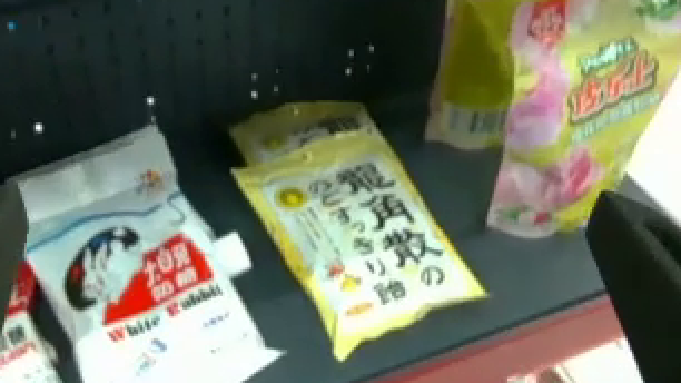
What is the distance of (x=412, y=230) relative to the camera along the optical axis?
1.919 ft

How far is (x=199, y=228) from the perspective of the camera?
0.537 m

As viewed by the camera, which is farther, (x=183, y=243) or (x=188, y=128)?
(x=188, y=128)

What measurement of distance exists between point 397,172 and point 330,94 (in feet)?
0.395

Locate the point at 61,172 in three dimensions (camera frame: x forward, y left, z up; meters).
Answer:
(0.529, 0.209, 0.015)

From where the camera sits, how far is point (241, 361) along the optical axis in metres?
0.493

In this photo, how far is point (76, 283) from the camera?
1.592 ft

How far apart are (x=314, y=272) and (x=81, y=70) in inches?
9.59

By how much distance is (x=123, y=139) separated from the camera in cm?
61.5

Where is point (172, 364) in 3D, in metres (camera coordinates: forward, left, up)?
(0.475, 0.113, -0.116)

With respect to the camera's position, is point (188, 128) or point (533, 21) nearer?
point (533, 21)

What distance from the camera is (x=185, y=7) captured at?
57.6 cm

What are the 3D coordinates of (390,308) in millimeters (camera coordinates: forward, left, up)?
(535, -35, -86)

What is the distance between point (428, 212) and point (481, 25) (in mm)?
155

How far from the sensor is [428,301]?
0.548 metres

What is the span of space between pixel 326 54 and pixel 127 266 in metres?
0.282

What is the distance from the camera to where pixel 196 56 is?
1.999ft

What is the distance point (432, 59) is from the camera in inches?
29.13

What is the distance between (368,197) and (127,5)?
23.9 centimetres

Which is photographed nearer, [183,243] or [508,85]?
[183,243]

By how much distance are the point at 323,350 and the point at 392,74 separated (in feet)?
1.030
